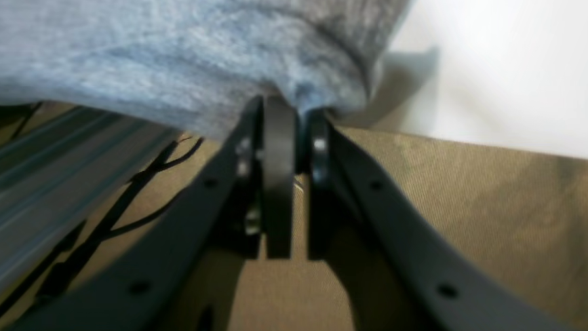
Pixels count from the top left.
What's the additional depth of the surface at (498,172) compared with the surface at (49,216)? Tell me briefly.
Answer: Just about 67 centimetres.
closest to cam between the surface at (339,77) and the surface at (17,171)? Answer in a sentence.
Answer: That's the surface at (339,77).
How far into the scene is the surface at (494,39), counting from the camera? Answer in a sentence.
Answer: I'd say 13 centimetres.
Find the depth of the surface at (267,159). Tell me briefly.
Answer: Around 9 centimetres.
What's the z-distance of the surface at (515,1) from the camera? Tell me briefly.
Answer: Depth: 13 centimetres.
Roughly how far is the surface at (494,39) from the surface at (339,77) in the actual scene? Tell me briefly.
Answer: 7 centimetres
